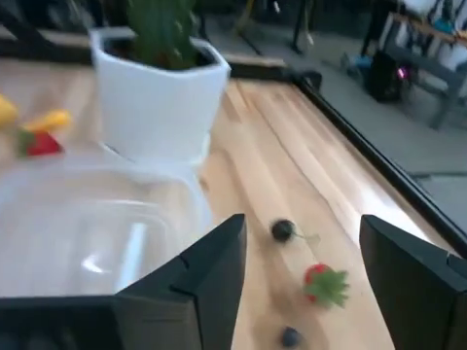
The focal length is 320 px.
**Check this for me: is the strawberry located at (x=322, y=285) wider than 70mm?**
no

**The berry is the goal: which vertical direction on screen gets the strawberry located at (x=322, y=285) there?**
up

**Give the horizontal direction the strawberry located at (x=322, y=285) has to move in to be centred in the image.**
left

